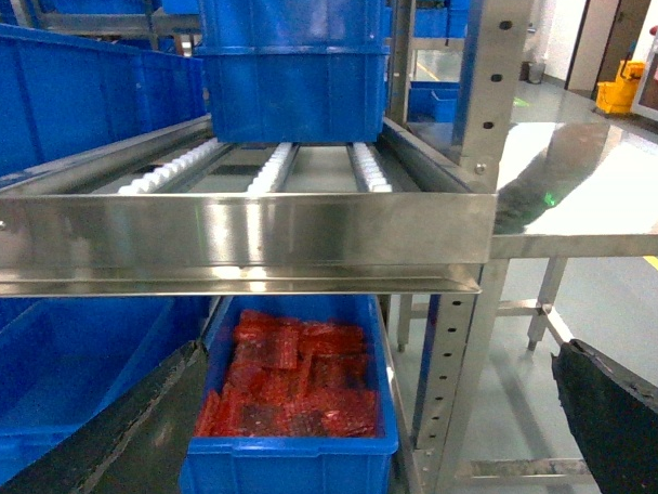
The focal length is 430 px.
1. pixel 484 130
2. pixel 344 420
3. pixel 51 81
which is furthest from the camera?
pixel 344 420

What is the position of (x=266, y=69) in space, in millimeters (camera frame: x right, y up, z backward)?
(-112, 321, -795)

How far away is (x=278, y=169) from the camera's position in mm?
635

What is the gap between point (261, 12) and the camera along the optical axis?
76.3cm

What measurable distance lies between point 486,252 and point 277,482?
48.4 cm

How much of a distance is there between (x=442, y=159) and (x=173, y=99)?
713 millimetres

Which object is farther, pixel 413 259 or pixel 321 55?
pixel 321 55

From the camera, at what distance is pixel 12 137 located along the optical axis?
0.507 metres

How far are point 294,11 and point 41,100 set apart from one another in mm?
427

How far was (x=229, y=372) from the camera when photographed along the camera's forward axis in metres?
0.911

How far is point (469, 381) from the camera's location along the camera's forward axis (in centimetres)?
73.1

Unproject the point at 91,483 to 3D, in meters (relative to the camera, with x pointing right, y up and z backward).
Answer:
(-0.033, -0.033, -0.060)

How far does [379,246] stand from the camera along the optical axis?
0.391 metres

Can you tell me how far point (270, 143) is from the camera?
85.9 centimetres

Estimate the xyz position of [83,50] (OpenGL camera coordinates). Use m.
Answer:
(-0.356, 0.286, -0.643)

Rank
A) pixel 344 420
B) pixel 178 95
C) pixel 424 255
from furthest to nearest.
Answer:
pixel 178 95, pixel 344 420, pixel 424 255

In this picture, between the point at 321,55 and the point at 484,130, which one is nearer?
the point at 484,130

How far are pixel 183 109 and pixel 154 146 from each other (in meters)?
0.357

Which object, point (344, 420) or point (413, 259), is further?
point (344, 420)

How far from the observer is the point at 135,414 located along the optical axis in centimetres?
7.3

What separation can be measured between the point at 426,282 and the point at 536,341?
128.8 centimetres

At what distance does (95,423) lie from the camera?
72 mm

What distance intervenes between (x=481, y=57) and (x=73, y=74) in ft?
1.781
